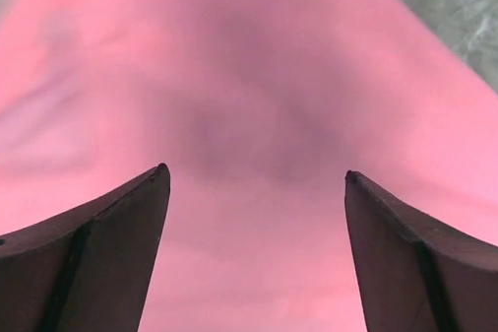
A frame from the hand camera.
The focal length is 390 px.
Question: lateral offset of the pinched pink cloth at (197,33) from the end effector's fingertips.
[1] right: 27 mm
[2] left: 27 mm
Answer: 2

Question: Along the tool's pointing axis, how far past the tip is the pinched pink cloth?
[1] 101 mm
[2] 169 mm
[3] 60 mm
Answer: 3

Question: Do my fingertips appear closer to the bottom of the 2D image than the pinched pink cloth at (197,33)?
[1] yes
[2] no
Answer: 1

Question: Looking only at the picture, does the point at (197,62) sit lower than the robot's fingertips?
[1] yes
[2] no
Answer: 2

